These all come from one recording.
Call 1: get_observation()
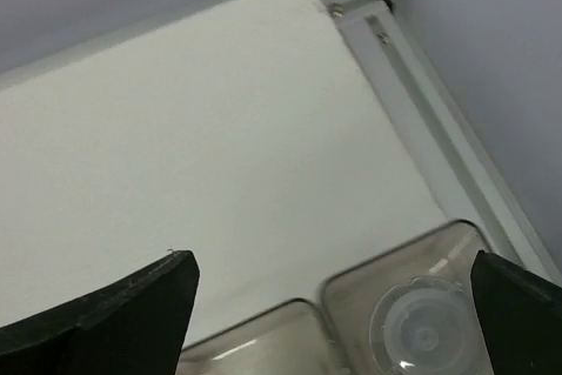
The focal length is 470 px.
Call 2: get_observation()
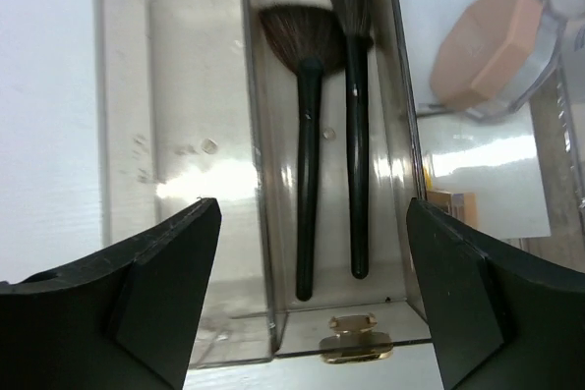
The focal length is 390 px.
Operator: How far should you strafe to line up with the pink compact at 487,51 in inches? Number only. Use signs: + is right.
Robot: 3.2
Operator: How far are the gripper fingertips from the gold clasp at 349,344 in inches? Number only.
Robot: 3.5
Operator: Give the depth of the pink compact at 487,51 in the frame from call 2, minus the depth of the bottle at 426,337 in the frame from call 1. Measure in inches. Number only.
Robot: -2.3
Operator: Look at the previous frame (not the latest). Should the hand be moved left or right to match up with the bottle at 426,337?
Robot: right
